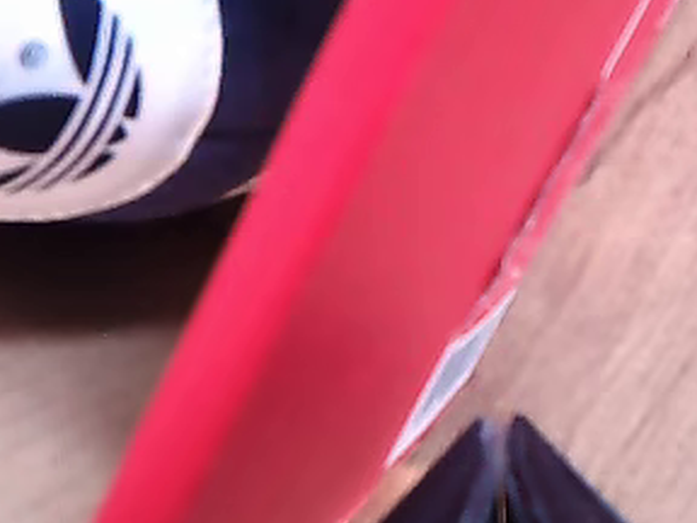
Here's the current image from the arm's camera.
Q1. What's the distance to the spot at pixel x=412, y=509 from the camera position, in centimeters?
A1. 10.6 cm

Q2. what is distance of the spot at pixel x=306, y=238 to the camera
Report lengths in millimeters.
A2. 68 mm

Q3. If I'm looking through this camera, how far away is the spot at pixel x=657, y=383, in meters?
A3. 0.176 m

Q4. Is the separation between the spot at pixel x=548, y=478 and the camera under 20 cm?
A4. yes

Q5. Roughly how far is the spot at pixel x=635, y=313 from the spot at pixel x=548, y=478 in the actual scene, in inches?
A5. 2.8 in

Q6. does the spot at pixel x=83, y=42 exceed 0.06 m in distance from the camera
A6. yes

